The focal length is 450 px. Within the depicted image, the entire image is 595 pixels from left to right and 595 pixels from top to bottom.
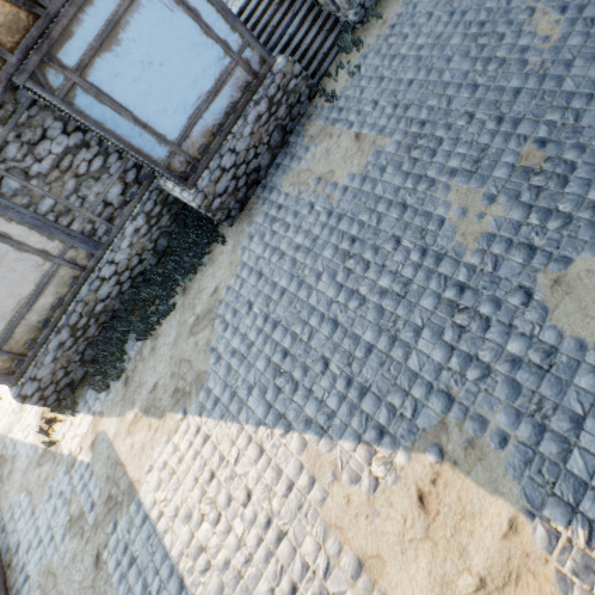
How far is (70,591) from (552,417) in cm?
783

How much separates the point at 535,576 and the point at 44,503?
28.7 feet

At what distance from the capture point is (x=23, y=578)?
9031 mm

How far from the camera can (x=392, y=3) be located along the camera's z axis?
8329 mm

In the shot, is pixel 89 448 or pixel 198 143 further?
pixel 89 448

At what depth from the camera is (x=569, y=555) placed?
396 cm

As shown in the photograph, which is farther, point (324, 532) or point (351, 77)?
point (351, 77)

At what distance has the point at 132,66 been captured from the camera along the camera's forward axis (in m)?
7.05

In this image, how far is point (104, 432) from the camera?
29.9ft

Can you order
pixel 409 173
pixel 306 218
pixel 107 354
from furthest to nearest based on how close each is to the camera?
1. pixel 107 354
2. pixel 306 218
3. pixel 409 173

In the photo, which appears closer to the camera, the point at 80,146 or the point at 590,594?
the point at 590,594

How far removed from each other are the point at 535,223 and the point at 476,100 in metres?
2.39

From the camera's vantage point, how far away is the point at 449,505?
4.74 metres

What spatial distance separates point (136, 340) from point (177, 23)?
18.8ft

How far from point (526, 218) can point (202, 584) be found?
247 inches

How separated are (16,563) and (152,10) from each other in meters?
9.86

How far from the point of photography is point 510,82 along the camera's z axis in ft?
19.5

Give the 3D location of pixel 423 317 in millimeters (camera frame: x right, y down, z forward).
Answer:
(1623, 238, 5628)

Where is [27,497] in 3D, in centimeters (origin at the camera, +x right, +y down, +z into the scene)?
(-514, 378, 994)

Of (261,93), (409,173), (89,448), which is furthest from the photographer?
(89,448)

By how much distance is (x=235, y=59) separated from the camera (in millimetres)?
7838

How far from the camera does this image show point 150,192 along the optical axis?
9.48 meters

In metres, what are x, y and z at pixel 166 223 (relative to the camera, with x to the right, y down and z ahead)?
(-2.74, -1.63, 9.89)
